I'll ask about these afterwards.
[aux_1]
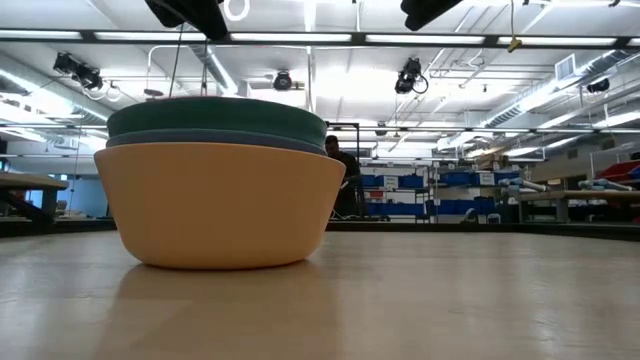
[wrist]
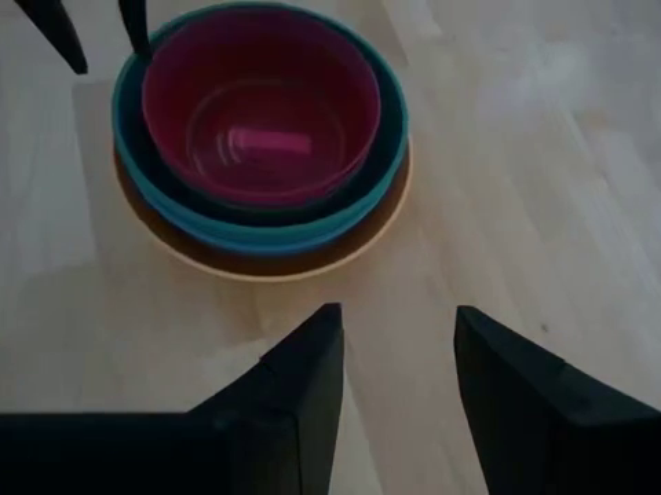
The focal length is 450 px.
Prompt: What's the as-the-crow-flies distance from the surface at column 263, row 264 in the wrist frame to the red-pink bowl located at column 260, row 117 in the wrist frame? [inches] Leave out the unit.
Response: 4.0

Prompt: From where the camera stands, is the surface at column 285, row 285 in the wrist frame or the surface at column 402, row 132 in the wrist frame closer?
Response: surface at column 402, row 132 in the wrist frame

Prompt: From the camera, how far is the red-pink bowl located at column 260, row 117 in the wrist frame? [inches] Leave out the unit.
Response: 10.7

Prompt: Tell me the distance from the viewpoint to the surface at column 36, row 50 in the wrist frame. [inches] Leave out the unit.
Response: 13.0

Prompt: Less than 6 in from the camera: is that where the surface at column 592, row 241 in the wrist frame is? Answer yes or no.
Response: No

